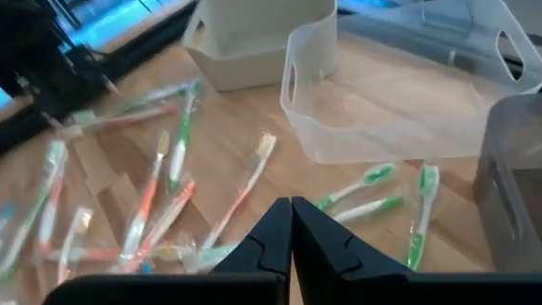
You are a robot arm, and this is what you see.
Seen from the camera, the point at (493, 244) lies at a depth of 22.2 centimetres.
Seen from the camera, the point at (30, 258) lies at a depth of 33.2 centimetres.
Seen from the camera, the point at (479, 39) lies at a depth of 30.3 centimetres.
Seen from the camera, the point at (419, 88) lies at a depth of 34.3 centimetres.
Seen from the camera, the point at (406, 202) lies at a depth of 26.7 centimetres.
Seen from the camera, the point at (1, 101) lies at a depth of 60.5 centimetres.
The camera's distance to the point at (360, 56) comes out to 40.3 centimetres.
